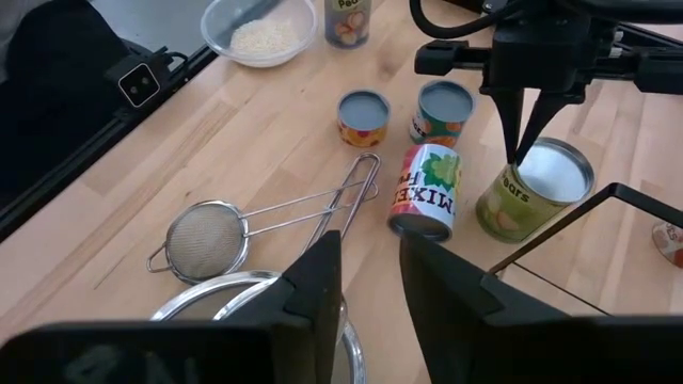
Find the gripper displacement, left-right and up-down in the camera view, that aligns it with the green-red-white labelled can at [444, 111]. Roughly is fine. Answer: 10 centimeters to the right and 0 centimeters up.
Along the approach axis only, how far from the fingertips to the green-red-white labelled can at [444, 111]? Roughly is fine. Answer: 30 centimeters.
